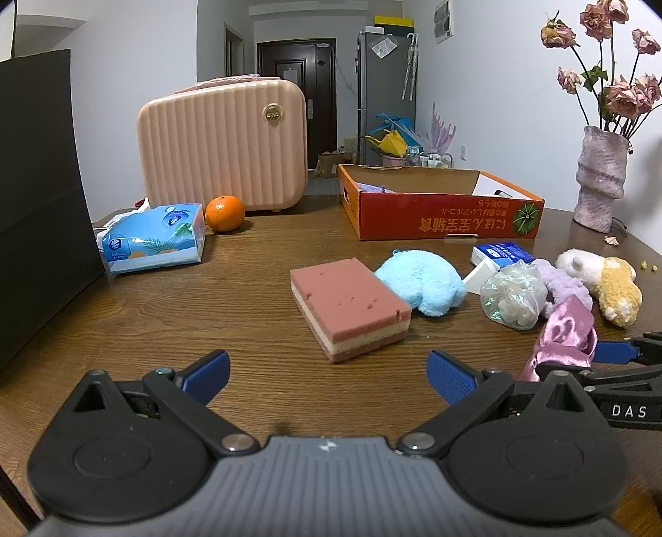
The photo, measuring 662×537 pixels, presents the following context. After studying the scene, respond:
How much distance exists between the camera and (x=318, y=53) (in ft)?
12.245

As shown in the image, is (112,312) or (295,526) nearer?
(295,526)

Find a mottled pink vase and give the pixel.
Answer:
[600, 178]

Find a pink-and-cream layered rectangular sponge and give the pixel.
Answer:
[350,306]

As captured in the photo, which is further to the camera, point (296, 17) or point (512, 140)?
point (296, 17)

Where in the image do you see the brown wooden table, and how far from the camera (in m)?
(186, 314), 0.285 m

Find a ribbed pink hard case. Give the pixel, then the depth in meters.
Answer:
(224, 145), 0.461 meters

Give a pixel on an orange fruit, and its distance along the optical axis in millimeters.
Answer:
[224,213], 447 millimeters

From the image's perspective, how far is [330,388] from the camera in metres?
0.210

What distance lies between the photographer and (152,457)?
0.155 feet

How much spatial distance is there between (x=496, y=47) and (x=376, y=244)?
5.042 feet

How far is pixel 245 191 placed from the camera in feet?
1.660

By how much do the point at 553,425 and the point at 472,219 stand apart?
0.423 m

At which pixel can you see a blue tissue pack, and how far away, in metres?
[155,238], 0.343 metres

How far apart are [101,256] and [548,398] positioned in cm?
52.0

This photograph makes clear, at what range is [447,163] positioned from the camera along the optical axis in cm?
190.5

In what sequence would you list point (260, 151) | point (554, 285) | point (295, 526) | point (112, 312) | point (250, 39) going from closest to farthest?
1. point (295, 526)
2. point (554, 285)
3. point (112, 312)
4. point (260, 151)
5. point (250, 39)

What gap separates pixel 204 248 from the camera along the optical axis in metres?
0.419

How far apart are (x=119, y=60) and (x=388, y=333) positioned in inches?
130.13

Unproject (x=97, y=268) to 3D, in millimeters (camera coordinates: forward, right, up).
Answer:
(340, -321, 11)

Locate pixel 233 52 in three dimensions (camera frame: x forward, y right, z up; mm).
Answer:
(3058, -1223, 2864)

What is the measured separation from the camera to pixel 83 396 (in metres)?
0.067

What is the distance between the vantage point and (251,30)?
11.042 ft
